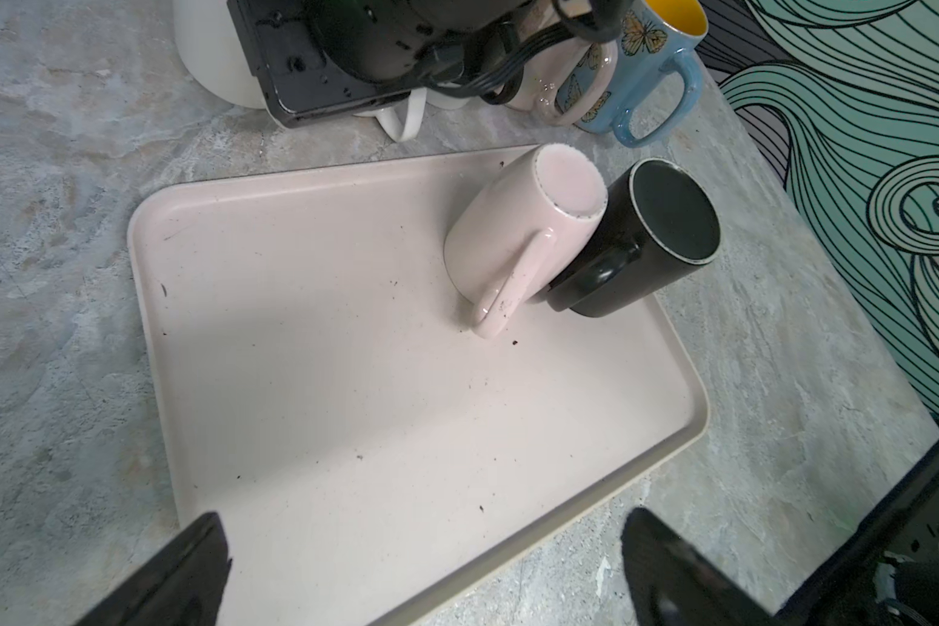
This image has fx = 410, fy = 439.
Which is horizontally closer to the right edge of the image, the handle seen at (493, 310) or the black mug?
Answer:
the black mug
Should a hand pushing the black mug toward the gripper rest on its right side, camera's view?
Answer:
yes
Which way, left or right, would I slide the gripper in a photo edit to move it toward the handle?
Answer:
right
